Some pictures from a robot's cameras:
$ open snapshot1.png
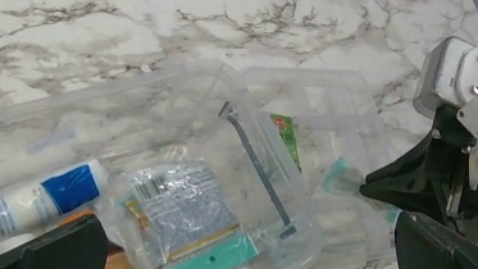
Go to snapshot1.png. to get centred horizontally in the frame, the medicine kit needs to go right.
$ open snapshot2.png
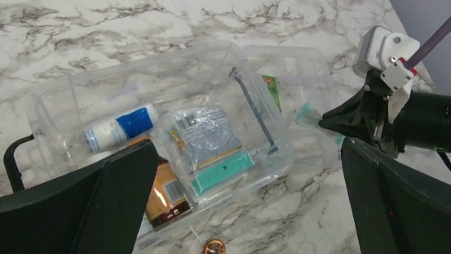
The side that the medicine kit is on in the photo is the left.
